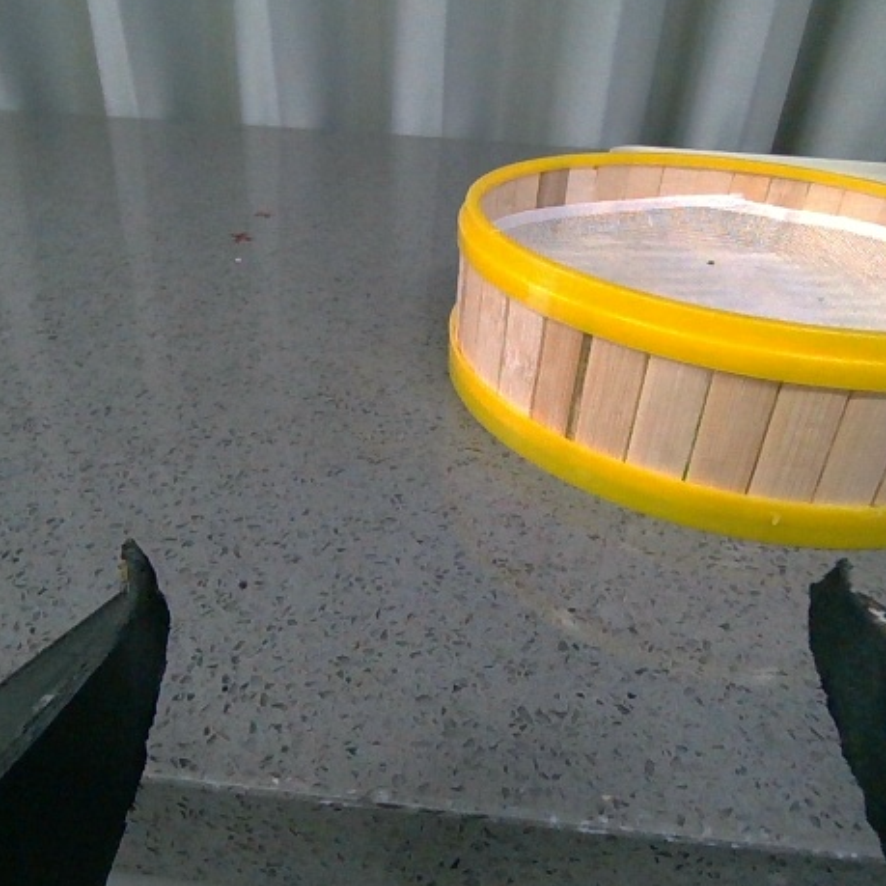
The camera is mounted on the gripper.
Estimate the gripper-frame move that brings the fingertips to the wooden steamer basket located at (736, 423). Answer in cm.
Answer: 8.2 to the right; 3.3 down; 11.1 forward
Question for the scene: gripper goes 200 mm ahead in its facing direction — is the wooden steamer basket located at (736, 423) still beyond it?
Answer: nope
